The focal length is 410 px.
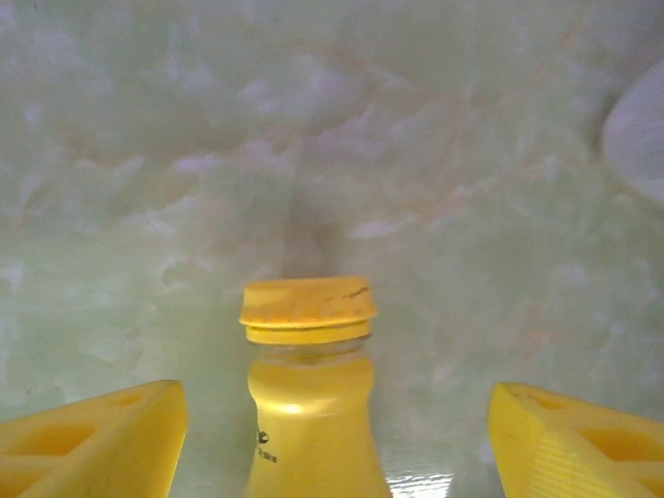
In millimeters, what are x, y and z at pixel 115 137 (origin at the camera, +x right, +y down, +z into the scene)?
(-73, -38, 137)

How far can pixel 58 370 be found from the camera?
136 mm

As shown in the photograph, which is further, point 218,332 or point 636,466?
point 218,332

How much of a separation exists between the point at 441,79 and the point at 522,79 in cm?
4.0

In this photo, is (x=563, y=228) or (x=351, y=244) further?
(x=563, y=228)

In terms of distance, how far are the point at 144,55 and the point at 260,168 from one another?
54 mm

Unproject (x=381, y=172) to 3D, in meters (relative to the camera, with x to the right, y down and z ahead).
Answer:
(0.020, -0.030, 0.163)

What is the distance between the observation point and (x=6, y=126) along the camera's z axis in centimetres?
12.9

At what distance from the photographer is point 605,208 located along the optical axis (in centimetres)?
19.3

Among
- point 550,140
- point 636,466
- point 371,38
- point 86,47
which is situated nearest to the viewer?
point 636,466

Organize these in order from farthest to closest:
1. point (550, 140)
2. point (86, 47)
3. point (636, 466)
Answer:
point (550, 140), point (86, 47), point (636, 466)

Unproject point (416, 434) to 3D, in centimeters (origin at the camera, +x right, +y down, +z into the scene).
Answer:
(3.6, 7.9, 17.3)

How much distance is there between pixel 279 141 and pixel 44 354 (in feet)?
0.356

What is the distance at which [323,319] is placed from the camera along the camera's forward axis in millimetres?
116

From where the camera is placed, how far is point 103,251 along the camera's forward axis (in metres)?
0.138

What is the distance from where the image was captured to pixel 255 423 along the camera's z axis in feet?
0.508

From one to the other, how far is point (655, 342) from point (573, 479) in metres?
0.195

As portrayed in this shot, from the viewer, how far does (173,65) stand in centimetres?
14.0

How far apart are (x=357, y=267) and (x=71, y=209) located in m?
0.103

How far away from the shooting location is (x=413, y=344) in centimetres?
17.1

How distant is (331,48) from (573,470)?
149 mm

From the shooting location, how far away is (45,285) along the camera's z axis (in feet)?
0.439

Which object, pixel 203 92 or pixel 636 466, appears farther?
pixel 203 92
